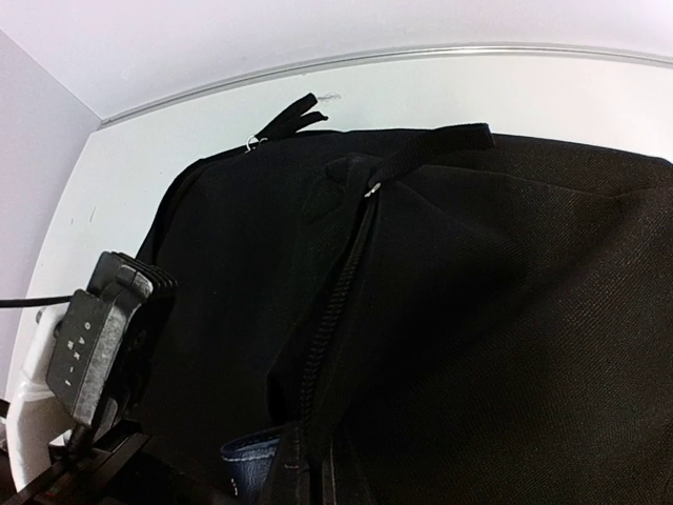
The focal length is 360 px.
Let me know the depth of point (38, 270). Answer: 48.1 cm
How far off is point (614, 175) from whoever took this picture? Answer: 15.1 cm
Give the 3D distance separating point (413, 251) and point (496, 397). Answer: 7.4 cm
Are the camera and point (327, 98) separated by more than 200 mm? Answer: yes
